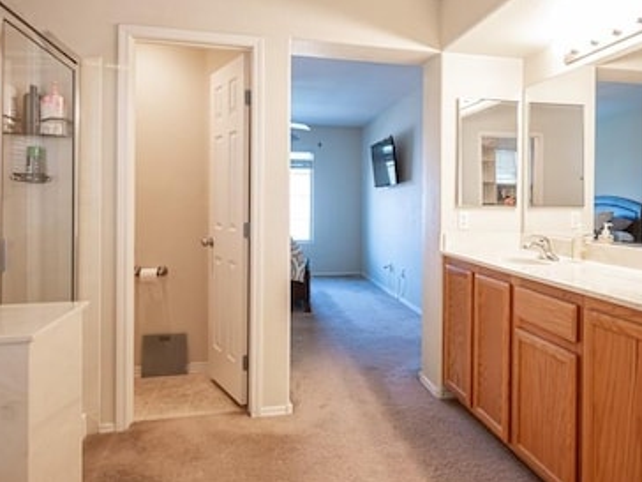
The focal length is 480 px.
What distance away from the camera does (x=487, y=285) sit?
242 centimetres

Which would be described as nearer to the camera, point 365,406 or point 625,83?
point 625,83

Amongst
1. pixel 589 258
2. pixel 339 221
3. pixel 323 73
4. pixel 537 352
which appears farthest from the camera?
pixel 339 221

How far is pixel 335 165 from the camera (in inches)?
316

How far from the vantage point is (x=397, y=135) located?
239 inches

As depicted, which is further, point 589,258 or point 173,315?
point 173,315

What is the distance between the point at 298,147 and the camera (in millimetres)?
7922

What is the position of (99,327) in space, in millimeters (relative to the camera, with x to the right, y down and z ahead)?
(-1154, 445, 2763)

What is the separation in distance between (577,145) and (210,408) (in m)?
2.66

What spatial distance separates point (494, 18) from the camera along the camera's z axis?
7.57ft

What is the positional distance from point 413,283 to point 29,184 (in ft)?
13.0

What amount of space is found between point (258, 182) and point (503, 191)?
153cm

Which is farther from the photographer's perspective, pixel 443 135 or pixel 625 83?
pixel 443 135

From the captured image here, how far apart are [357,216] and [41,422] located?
6823 millimetres

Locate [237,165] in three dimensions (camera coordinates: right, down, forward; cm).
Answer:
(-49, -47, 299)

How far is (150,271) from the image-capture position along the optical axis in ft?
11.4

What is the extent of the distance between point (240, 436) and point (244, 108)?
1814mm

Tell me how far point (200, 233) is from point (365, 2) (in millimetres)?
1997

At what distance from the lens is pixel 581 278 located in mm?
1937

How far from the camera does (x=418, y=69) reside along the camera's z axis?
14.5 feet

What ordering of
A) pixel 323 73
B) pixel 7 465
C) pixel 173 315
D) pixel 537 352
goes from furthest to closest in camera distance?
pixel 323 73
pixel 173 315
pixel 537 352
pixel 7 465

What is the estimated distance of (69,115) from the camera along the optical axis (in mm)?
2627

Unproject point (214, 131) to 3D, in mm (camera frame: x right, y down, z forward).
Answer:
(-718, -767, 3389)
